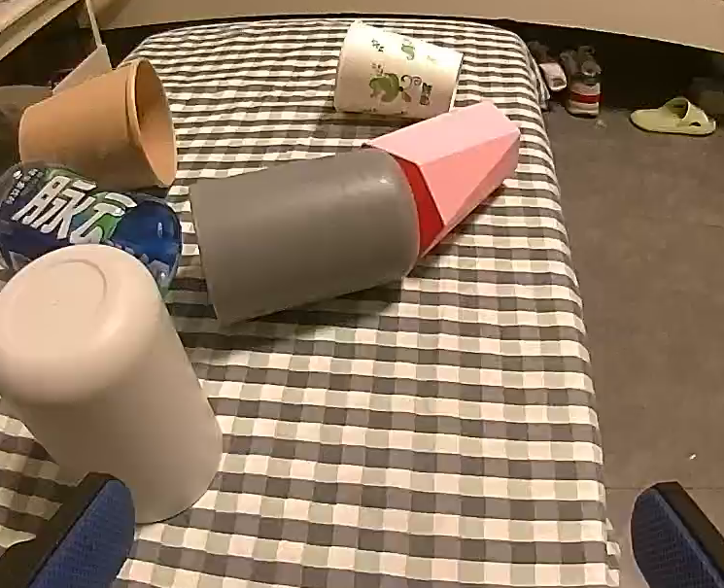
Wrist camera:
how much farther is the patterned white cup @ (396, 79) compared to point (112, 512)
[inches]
11.6 in.
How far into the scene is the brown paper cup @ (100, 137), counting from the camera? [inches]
12.9 in.
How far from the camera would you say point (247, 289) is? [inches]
10.4 in.
